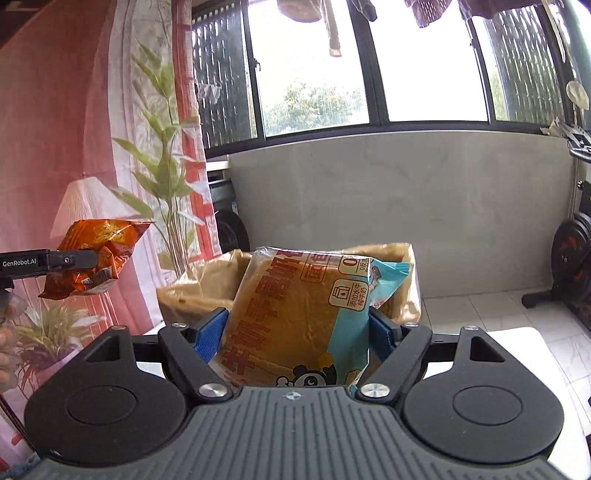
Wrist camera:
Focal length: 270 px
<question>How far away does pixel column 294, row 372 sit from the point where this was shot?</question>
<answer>Pixel column 294, row 372 sits about 0.106 m away.</answer>
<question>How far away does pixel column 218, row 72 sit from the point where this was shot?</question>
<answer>Pixel column 218, row 72 sits about 1.662 m away.</answer>
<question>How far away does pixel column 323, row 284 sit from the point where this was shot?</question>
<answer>Pixel column 323, row 284 sits about 0.119 m away.</answer>
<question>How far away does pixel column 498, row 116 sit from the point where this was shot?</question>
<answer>Pixel column 498, row 116 sits about 1.221 m away.</answer>
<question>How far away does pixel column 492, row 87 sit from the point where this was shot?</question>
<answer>Pixel column 492, row 87 sits about 1.188 m away.</answer>
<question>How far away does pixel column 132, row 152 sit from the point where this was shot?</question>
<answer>Pixel column 132, row 152 sits about 0.646 m away.</answer>
